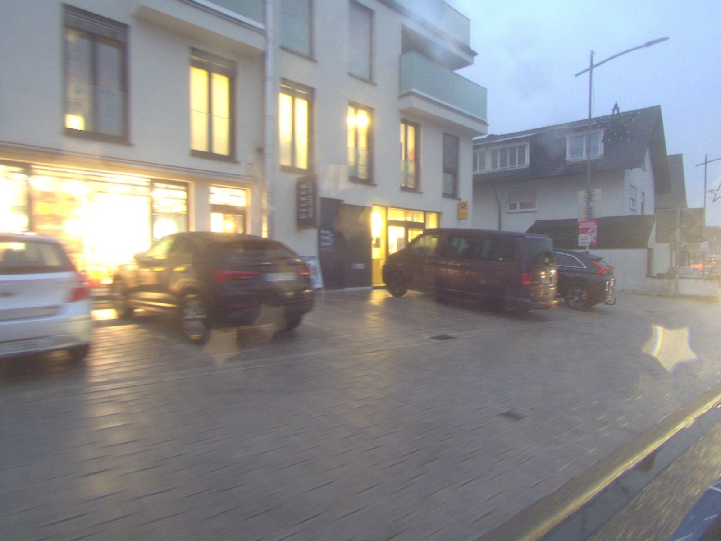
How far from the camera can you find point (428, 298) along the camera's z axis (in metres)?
12.0

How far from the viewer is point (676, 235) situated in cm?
2000

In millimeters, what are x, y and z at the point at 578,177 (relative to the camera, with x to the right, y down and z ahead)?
(12683, -5209, 25862)

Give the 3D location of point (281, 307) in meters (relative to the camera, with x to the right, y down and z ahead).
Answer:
(-1.11, 0.50, 6.28)

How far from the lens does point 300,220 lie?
12425 mm

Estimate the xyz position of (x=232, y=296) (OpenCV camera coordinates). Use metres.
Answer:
(-1.69, 0.33, 5.94)

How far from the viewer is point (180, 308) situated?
6.49 m

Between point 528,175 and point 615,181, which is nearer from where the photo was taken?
point 615,181

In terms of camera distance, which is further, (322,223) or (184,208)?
(322,223)

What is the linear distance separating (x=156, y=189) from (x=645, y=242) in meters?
21.1

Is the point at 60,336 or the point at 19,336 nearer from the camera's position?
the point at 19,336

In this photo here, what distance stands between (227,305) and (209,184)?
582 cm

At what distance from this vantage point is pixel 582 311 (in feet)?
39.9

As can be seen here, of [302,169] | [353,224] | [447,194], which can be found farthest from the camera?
[447,194]

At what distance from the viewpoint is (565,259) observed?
1314 cm

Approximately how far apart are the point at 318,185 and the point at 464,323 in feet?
17.8

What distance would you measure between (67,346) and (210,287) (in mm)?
1753

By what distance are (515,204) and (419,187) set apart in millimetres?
14291

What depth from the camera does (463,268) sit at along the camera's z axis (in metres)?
11.0

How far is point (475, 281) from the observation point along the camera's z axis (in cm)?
1077

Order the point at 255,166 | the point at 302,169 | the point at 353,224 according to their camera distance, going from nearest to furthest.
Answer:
the point at 255,166, the point at 302,169, the point at 353,224

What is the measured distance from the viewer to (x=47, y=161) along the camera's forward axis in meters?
8.56

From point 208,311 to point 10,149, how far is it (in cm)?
530
